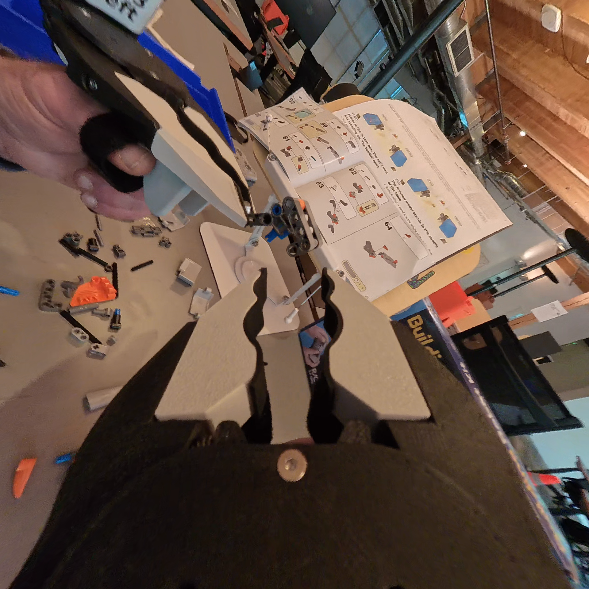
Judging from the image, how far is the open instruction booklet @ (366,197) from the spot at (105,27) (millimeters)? Roughly 297 millimeters in a straight line.
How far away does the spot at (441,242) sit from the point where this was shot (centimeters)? Maybe 35.0 centimeters.
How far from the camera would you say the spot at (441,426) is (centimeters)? 6.0 centimeters or so.
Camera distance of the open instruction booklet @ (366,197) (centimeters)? Maybe 35.2 centimeters.
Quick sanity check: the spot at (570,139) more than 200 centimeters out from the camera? Yes
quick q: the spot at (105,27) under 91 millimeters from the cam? No
